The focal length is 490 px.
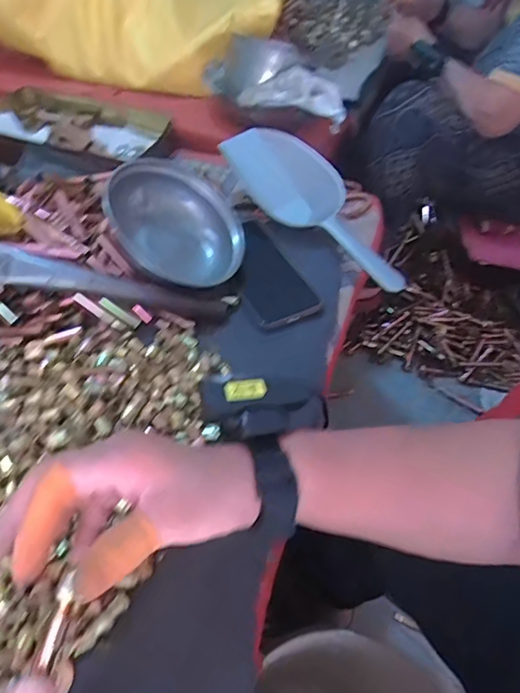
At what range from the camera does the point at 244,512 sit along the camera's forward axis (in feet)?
0.93

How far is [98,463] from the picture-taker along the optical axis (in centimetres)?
25.4

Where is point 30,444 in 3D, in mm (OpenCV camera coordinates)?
(-169, 72, 360)

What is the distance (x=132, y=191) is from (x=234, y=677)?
441mm

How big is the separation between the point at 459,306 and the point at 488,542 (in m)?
0.92

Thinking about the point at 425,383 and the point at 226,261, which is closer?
the point at 226,261

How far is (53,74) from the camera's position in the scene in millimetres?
809

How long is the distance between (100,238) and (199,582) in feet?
1.11

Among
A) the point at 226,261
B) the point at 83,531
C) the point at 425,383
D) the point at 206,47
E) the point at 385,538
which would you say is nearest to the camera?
the point at 83,531

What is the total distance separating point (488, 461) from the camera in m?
0.34

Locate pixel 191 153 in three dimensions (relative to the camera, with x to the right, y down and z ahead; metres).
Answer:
(-0.107, -0.303, 0.766)

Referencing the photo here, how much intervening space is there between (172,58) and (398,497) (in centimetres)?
72.5

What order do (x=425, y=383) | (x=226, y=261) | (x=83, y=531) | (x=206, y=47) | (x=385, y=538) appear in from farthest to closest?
(x=425, y=383) → (x=206, y=47) → (x=226, y=261) → (x=385, y=538) → (x=83, y=531)

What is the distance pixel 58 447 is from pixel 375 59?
1.02 meters

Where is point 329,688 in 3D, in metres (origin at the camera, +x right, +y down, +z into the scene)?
(0.101, 0.497, 0.709)

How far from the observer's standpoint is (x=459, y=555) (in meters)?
0.34

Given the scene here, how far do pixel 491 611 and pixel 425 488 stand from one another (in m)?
0.19

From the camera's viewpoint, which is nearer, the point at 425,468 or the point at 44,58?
the point at 425,468

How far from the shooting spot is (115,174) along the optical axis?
472 mm

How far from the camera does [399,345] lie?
1.13 metres

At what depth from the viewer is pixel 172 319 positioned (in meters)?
0.49

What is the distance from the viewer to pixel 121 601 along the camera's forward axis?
328 mm

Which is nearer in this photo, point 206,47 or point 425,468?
point 425,468
